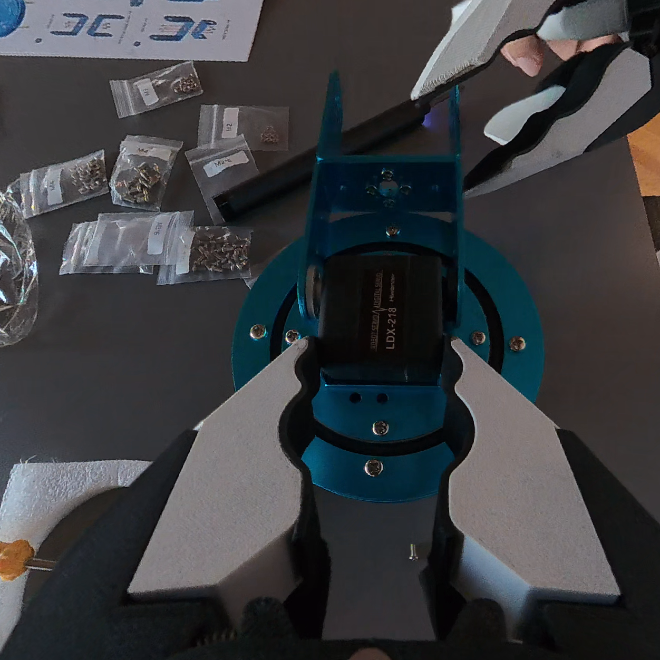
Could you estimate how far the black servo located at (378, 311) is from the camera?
~14.2 centimeters
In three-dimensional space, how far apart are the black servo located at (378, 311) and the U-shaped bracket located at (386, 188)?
~6.2 centimeters
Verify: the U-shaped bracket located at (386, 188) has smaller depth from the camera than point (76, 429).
Yes
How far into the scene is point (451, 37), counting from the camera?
~16.7 centimeters
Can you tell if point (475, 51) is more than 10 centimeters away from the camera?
Yes
